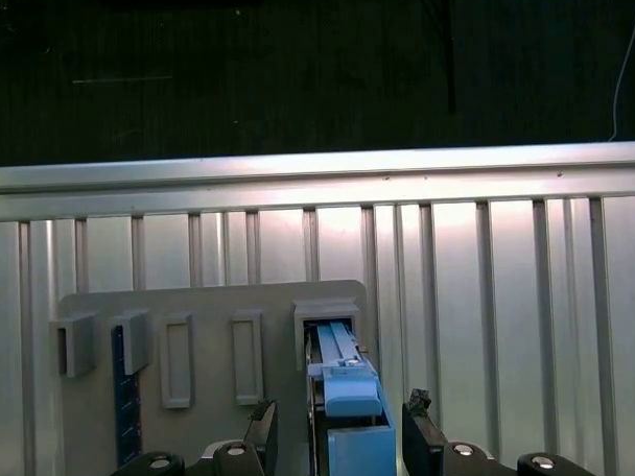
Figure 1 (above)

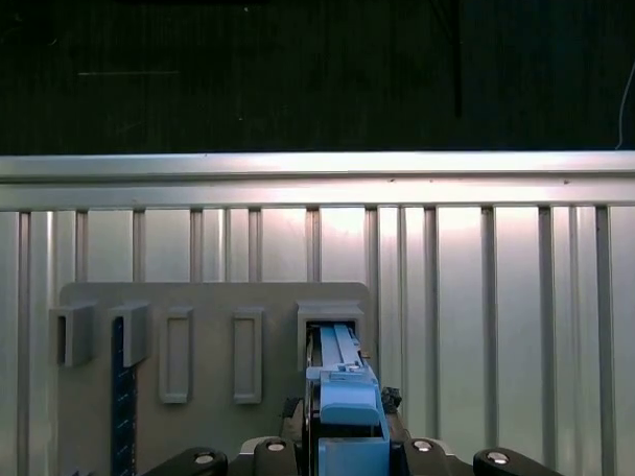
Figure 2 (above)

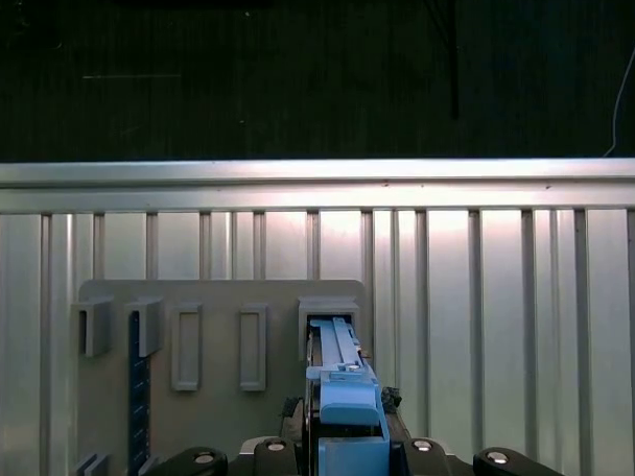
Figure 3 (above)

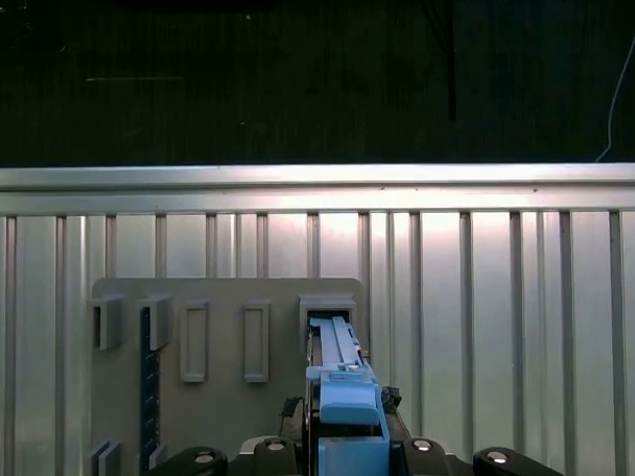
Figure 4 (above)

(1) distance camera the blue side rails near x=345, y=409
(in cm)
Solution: 12.9 cm
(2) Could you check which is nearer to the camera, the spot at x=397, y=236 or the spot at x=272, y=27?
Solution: the spot at x=397, y=236
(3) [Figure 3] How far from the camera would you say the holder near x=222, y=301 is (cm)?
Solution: 29.1 cm
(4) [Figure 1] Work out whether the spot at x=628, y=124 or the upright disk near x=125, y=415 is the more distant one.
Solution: the spot at x=628, y=124
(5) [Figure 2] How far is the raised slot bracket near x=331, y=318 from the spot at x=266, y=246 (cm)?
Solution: 7.3 cm
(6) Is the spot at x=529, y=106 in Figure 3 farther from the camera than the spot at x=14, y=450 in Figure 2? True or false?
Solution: true
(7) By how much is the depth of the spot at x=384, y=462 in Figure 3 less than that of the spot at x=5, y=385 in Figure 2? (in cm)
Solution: 15.7 cm
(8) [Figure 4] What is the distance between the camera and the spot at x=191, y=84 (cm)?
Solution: 112.4 cm
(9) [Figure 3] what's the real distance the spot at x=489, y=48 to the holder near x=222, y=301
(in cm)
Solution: 113.7 cm
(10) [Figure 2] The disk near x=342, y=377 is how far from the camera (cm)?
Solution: 13.8 cm
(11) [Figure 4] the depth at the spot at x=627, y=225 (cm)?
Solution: 32.8 cm
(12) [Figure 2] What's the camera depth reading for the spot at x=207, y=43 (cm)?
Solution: 107.0 cm
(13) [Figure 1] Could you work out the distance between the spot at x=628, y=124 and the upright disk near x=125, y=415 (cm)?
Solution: 135.8 cm
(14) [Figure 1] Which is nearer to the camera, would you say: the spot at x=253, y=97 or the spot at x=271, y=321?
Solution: the spot at x=271, y=321
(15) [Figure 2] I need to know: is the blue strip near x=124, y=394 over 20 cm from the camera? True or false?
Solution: true
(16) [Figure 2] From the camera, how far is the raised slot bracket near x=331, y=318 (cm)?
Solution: 23.8 cm
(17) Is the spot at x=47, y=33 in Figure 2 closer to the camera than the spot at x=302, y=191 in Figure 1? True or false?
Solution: false
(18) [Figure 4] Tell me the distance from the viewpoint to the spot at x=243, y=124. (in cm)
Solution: 112.3 cm
